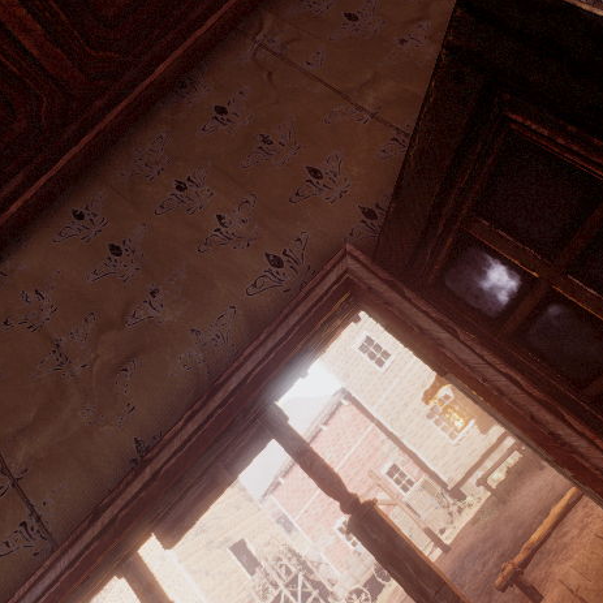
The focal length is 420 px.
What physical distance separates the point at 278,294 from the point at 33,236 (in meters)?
1.38

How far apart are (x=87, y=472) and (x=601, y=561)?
12.6 feet

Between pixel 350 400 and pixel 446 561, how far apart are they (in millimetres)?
9188

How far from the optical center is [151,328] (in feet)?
6.12

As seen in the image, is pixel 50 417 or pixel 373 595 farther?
pixel 373 595

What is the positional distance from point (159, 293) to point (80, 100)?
45.9 inches

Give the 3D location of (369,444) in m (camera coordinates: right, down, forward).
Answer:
(3.35, 7.01, 19.77)

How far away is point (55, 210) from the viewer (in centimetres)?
226

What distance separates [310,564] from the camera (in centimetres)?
2207

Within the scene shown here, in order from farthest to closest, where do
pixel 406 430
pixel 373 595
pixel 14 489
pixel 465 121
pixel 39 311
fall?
pixel 373 595 > pixel 406 430 > pixel 39 311 > pixel 14 489 > pixel 465 121

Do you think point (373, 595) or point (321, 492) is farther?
point (321, 492)

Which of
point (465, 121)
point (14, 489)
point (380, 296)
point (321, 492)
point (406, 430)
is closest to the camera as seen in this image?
point (465, 121)

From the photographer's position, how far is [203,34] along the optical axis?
7.55ft

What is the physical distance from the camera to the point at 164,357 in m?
1.80

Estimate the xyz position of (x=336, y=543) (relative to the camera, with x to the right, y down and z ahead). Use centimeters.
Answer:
(180, 1215, 2017)

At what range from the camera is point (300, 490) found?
21.4 m

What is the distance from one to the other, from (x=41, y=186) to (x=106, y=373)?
1.05 m

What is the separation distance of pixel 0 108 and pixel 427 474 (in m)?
19.3

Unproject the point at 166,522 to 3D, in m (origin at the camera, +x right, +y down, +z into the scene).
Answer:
(-1.58, 2.62, 4.91)

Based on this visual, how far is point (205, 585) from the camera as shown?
2206 cm

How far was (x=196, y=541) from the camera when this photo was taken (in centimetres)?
2411

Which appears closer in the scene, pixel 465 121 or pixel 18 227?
pixel 465 121

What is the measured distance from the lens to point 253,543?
26.2 meters
